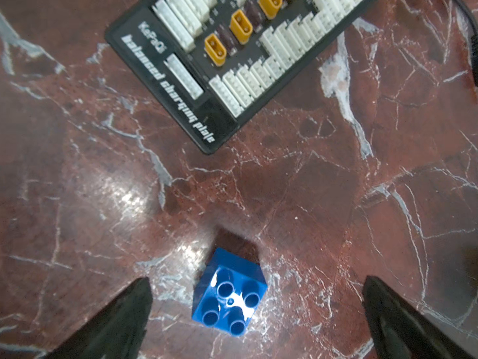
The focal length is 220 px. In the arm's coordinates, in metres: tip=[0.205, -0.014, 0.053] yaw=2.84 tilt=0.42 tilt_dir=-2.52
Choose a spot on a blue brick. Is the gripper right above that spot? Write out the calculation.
Blue brick: pixel (230, 293)
Going straight down, the gripper lands at: (237, 239)
Offset right in the picture ≈ -0.009 m
Offset up in the picture ≈ -0.015 m
Picture right, in the arm's axes = (cos(yaw), sin(yaw)) = (cos(2.84), sin(2.84)) = (-0.955, 0.297)
Picture up, in the arm's axes = (-sin(yaw), cos(yaw)) = (-0.297, -0.955)
Move = offset right × picture right + offset up × picture up = -0.009 × (-0.955, 0.297) + (-0.015) × (-0.297, -0.955) = (0.013, 0.012) m
Target = tip + move = (0.205, -0.014) + (0.013, 0.012) = (0.218, -0.002) m
Distance to move = √(0.013² + 0.012²) = 0.018 m
Lined up (within 0.02 m)? 0.018 < 0.02, so yes
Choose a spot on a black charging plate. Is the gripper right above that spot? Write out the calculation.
Black charging plate: pixel (241, 51)
Going straight down, the gripper lands at: (237, 239)
Offset right in the picture ≈ 0.001 m
Offset up in the picture ≈ 0.099 m
Picture right, in the arm's axes = (cos(yaw), sin(yaw)) = (cos(2.84), sin(2.84)) = (-0.955, 0.297)
Picture up, in the arm's axes = (-sin(yaw), cos(yaw)) = (-0.297, -0.955)
Move = offset right × picture right + offset up × picture up = 0.001 × (-0.955, 0.297) + 0.099 × (-0.297, -0.955) = (-0.030, -0.094) m
Target = tip + move = (0.205, -0.014) + (-0.030, -0.094) = (0.175, -0.108) m
Distance to move = √((-0.030)² + (-0.094)²) = 0.099 m
Lined up (within 0.02 m)? 0.099 ≥ 0.02, so no
